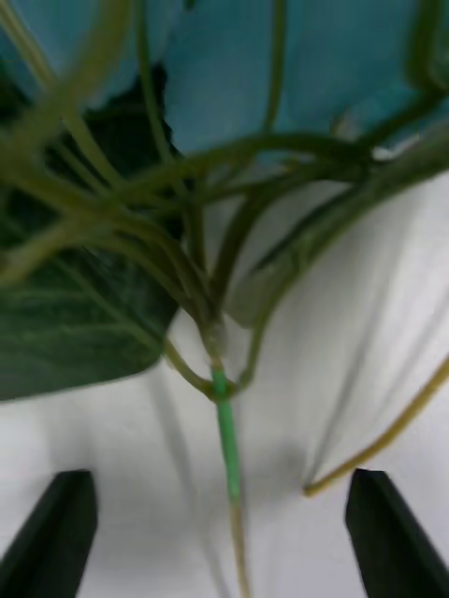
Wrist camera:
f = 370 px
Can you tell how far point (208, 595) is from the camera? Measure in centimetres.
It's about 12.8 cm away.

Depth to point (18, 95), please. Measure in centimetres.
I'd say 6.8 cm.

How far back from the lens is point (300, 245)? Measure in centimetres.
It's 9.1 cm away.

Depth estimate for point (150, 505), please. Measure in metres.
Somewhere near 0.108 m.

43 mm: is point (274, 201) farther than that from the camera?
yes

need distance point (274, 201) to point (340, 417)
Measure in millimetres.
Straight line: 70 mm.

